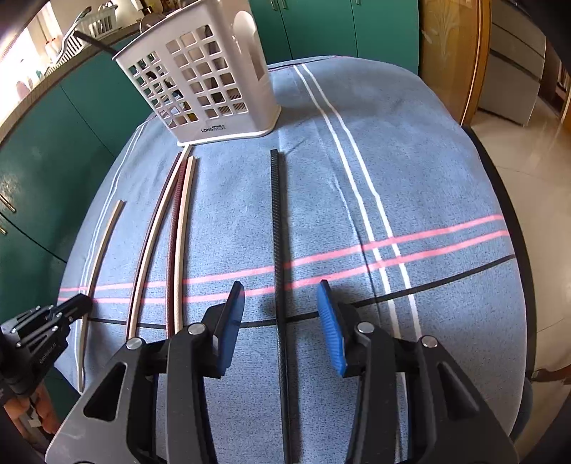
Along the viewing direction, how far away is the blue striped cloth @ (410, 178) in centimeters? 15.1
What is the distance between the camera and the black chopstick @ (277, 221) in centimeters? 15.7
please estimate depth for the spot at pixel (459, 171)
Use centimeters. 14.1
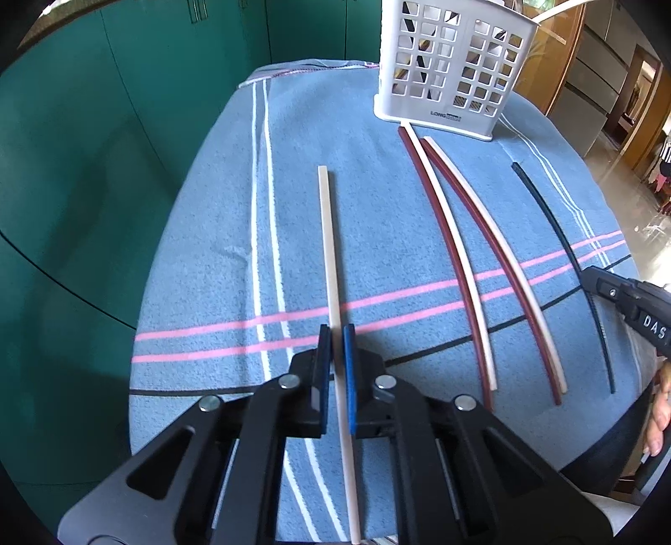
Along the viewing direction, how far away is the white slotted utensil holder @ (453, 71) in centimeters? 16.5
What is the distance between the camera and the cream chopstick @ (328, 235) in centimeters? 15.7
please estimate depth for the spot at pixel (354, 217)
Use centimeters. 16.6
